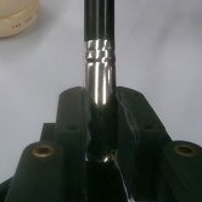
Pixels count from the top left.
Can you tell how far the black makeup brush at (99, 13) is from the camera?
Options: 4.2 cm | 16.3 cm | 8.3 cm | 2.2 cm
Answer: 8.3 cm
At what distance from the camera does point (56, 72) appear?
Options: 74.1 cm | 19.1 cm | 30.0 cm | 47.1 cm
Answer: 30.0 cm
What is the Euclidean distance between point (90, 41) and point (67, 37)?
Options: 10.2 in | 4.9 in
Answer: 10.2 in
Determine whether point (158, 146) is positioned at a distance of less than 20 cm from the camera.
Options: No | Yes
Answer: Yes
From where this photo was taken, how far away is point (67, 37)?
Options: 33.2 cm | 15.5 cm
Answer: 33.2 cm
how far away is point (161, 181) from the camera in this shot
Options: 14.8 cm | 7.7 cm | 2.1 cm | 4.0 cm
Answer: 7.7 cm
